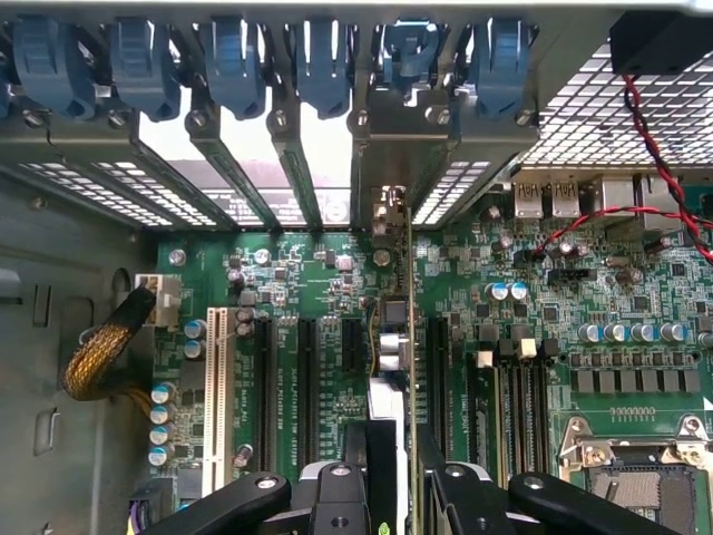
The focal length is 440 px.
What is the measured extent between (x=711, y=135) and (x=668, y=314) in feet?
0.31

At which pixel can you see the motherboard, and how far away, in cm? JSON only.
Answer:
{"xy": [624, 313], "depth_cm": 21.5}

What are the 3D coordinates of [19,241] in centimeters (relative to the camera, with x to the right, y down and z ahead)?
(-10.5, -1.0, 13.6)

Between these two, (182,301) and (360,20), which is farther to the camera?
(182,301)

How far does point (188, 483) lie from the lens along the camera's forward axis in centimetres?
19.9

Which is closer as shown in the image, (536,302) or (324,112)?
(324,112)

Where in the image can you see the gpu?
[397, 333]

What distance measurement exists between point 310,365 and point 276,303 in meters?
0.03

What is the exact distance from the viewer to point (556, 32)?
0.10 m

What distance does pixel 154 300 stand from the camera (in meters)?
0.17

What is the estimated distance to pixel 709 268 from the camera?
21.9cm

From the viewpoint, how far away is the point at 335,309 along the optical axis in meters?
0.21

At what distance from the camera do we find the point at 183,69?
10.5cm

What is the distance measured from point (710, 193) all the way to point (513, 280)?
0.351ft

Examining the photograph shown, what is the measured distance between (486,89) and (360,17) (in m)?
0.03

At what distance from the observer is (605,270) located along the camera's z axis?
21.8 cm

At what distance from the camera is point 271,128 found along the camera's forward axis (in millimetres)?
110

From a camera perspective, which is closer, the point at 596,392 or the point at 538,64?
the point at 538,64

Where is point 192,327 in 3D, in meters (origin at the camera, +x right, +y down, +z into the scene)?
(-0.077, 0.026, 0.206)
